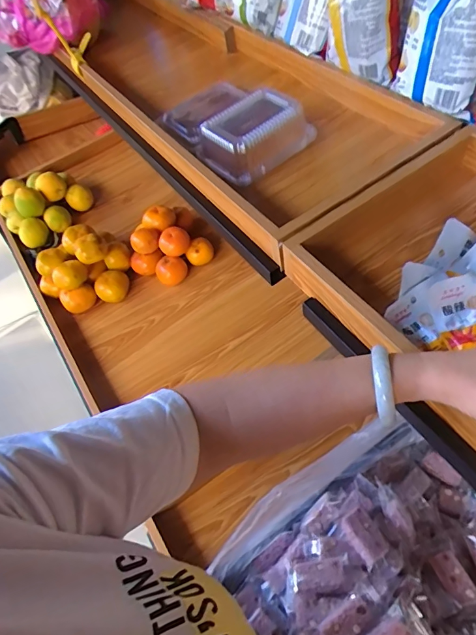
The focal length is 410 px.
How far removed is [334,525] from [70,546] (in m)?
0.44

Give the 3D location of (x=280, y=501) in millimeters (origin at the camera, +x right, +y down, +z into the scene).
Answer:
(64, 278, 625)

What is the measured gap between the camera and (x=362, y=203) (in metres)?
0.53

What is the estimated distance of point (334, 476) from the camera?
639 millimetres

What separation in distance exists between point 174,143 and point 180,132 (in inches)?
2.42

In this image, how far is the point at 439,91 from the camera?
57.7cm

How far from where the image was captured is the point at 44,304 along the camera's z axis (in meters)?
1.11

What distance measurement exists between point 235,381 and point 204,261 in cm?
76.5

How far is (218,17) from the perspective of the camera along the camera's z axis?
95.6 centimetres

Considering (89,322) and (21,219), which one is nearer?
(89,322)

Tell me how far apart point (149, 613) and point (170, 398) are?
0.523ft

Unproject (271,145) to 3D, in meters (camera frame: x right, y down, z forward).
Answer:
(0.054, -0.275, 0.657)

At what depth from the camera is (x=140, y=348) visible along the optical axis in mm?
1002

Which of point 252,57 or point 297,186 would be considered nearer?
point 297,186

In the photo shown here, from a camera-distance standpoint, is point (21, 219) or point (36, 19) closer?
point (36, 19)

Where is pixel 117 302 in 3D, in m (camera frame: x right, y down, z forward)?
(-0.319, -0.041, 1.094)

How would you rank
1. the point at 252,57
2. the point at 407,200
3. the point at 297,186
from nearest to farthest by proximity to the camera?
the point at 407,200 → the point at 297,186 → the point at 252,57

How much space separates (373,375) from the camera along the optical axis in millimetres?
355

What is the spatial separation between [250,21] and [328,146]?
1.204 ft

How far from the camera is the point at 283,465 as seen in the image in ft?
2.58

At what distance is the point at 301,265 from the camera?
50.7cm

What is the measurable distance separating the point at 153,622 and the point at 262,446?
0.16m

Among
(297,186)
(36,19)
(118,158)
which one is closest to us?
(297,186)
